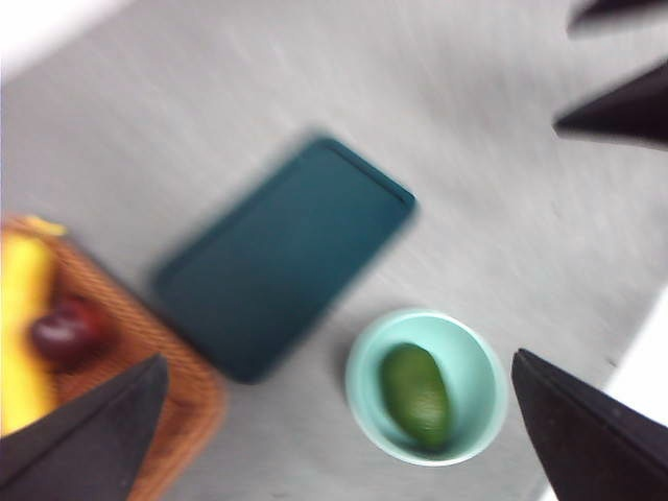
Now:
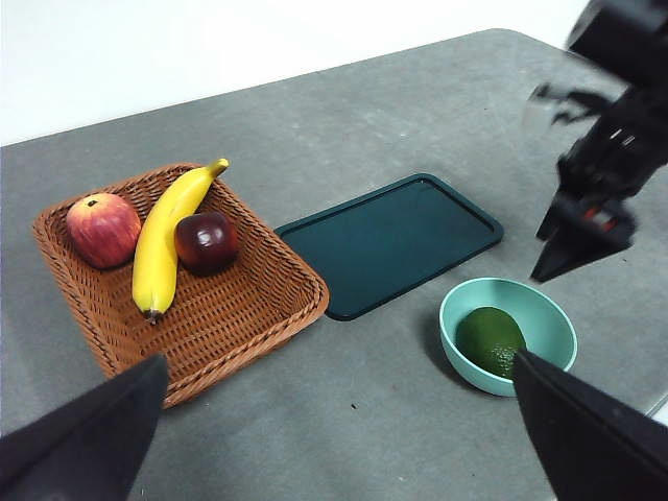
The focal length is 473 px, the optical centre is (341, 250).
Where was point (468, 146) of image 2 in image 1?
[370, 73]
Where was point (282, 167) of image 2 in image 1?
[144, 163]
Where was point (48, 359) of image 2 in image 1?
out of view
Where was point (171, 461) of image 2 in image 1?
out of view
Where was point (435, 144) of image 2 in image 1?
[330, 78]
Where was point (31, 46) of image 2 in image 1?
out of view
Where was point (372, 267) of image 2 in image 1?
[274, 299]
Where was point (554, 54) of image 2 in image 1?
out of view
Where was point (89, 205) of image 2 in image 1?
out of view
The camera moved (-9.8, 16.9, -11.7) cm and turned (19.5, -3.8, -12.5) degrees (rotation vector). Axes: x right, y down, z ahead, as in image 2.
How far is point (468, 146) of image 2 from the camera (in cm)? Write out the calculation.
In image 1: (370, 73)
Lens distortion: small
Corrected for the turn = (370, 73) rotated by (-19.5, 3.8, 12.5) degrees = (418, 253)
Shift in y = 253 − 146 = 107 px
Pixels from centre = 253 − 250 = 3 px
Depth = (focal length × move down − pixels from centre × move ahead) / shift = (473 × 16.9 − 3 × (-11.7)) / 107 = (7993.7 − (-35.1)) / 107 = 8028.8 / 107 = 75.0 cm
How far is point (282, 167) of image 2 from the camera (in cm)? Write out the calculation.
In image 1: (144, 163)
Lens distortion: small
Corrected for the turn = (144, 163) rotated by (-19.5, 3.8, 12.5) degrees = (188, 289)
Shift in y = 289 − 167 = 122 px
Pixels from centre = 289 − 250 = 39 px
Depth = (focal length × move down − pixels from centre × move ahead) / shift = (473 × 16.9 − 39 × (-11.7)) / 122 = (7993.7 − (-456.3)) / 122 = 8450 / 122 = 69.3 cm
